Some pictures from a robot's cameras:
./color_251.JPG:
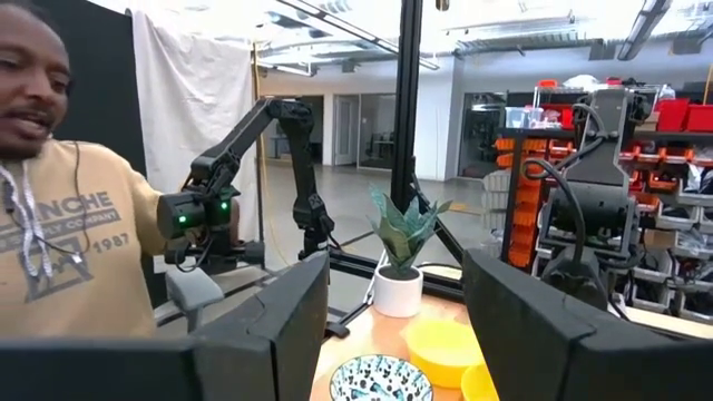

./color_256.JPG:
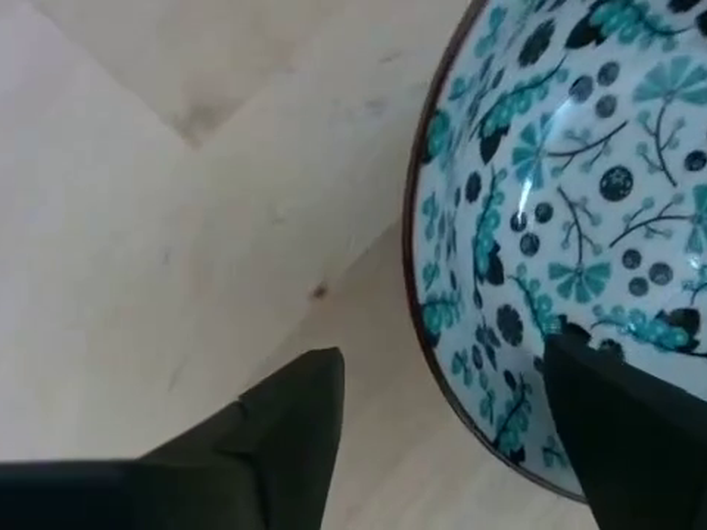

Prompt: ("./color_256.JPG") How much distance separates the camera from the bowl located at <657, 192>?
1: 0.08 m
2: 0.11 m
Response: 2

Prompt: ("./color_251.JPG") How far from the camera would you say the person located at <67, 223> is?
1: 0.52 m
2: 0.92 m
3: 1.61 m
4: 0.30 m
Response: 1

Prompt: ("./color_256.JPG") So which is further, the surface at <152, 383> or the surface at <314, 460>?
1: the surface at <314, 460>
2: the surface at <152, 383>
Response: 2

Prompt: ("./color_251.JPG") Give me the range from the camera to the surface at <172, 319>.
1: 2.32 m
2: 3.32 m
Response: 1

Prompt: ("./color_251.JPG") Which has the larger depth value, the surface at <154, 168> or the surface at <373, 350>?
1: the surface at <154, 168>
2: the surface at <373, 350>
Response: 1

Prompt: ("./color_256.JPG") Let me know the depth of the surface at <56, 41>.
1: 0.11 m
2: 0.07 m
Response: 1

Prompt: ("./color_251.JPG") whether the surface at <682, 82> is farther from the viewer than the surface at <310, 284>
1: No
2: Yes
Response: 2

